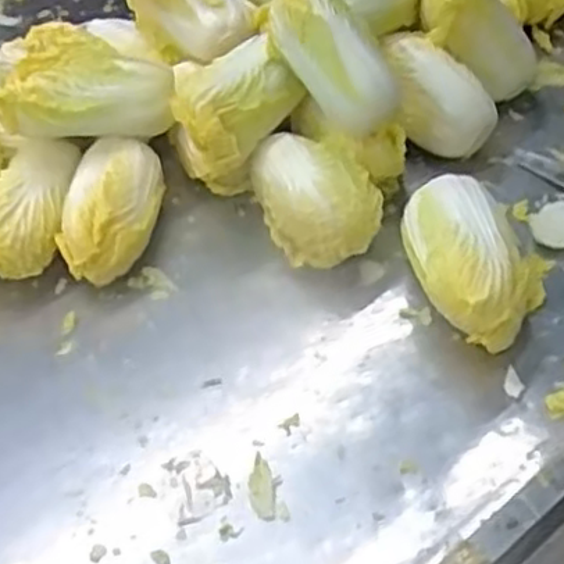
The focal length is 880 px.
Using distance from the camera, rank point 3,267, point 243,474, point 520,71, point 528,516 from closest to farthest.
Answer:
point 528,516, point 243,474, point 3,267, point 520,71

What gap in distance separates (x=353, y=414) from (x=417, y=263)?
0.383 ft

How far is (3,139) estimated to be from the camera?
784 millimetres

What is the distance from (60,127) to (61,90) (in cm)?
3.0

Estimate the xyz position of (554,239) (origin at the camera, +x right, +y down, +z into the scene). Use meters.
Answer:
(0.215, -0.033, 0.684)

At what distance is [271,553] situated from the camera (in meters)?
0.537

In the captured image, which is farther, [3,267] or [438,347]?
[3,267]

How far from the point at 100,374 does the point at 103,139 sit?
0.213 metres

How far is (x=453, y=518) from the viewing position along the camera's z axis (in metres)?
0.531

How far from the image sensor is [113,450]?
0.608 m

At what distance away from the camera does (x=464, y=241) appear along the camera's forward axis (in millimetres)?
622

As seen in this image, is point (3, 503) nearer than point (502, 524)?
No

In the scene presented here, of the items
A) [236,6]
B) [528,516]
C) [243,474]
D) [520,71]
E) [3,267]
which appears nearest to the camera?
[528,516]

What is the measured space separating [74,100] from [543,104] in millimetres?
434

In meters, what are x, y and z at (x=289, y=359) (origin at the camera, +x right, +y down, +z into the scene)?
(0.006, 0.056, 0.646)

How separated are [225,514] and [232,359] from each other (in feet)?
0.411

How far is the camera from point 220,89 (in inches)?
27.78

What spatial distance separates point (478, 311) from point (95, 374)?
0.280 m

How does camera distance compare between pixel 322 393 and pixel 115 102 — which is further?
pixel 115 102

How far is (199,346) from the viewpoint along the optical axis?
2.177 ft

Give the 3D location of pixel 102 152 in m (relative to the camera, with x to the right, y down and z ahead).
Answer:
(-0.152, -0.110, 0.743)

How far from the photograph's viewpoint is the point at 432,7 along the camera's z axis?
2.504ft

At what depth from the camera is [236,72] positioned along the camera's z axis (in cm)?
73.0
